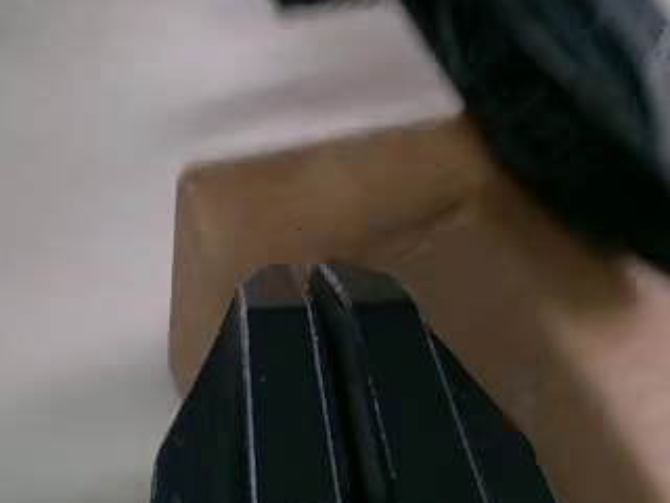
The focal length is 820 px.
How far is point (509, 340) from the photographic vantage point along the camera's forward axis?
11.3 centimetres

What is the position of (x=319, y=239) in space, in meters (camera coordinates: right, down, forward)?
(-0.003, -0.002, 0.122)

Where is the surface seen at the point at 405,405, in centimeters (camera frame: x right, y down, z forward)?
(0.6, 1.3, 6.8)

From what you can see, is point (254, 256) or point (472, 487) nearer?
point (472, 487)

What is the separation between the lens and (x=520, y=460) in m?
0.068

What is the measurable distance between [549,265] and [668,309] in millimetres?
18

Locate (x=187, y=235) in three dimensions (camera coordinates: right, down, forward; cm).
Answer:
(-2.4, -0.2, 13.0)

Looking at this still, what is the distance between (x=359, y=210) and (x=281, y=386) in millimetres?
56

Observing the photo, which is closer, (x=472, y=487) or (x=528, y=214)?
(x=472, y=487)

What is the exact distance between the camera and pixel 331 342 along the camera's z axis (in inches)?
3.04

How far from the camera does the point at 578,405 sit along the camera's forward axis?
10.6 centimetres

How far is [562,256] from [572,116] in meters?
0.020

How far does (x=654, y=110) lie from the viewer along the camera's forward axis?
109 millimetres

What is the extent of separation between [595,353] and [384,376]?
0.162 feet

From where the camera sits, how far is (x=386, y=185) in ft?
0.403

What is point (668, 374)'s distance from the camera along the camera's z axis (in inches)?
4.41

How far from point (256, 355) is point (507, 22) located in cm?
6.5

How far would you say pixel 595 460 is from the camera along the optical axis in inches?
4.02

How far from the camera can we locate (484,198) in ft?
0.404
